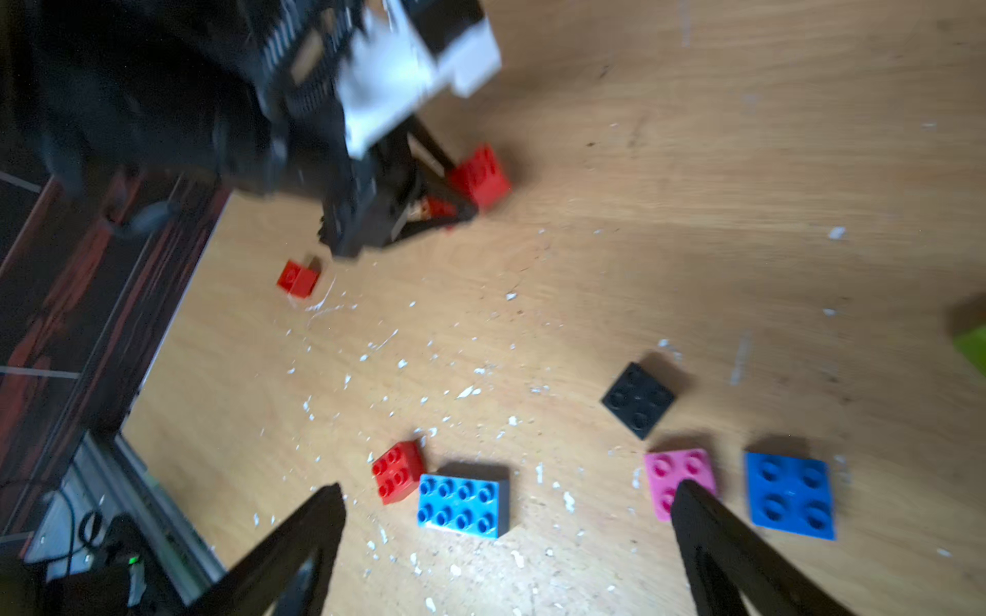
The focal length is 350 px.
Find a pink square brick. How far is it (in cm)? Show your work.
Location: (674, 469)
Endpoints: (649, 489), (713, 473)
Span in pixels = sqrt((713 - 649)^2 + (489 - 473)^2) = 66 px
Physical span ≈ 3.4 cm
Depth = focal length * physical span / span in pixels = 350 * 3.4 / 66 = 18.0 cm
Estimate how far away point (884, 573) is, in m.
0.16
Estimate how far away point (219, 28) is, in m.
0.14
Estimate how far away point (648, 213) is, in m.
0.25
